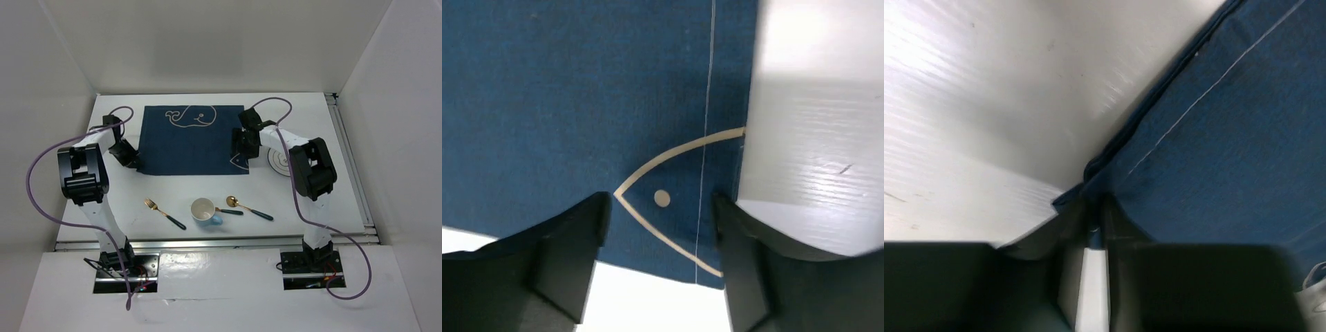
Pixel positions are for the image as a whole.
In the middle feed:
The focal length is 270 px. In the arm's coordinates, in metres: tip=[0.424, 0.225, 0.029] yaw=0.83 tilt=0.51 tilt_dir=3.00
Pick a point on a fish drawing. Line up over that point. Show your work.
Fish drawing: pixel (662, 199)
Where the gripper would land: (664, 190)
Error right in the picture ≈ -0.002 m
Error up in the picture ≈ -0.007 m
Picture right, in the arm's axes = (cos(yaw), sin(yaw)) = (cos(0.83), sin(0.83)) = (0.675, 0.738)
Picture up, in the arm's axes = (-sin(yaw), cos(yaw)) = (-0.738, 0.675)
Move = error right * picture right + error up * picture up = -0.002 * (0.675, 0.738) + (-0.007) * (-0.738, 0.675) = (0.004, -0.006) m
Goal = tip + move = (0.424, 0.225) + (0.004, -0.006) = (0.428, 0.219) m
Length of the move = sqrt(0.004^2 + (-0.006)^2) = 0.007 m
Lined up to begin with (within 0.02 m)? 0.007 < 0.02, so yes
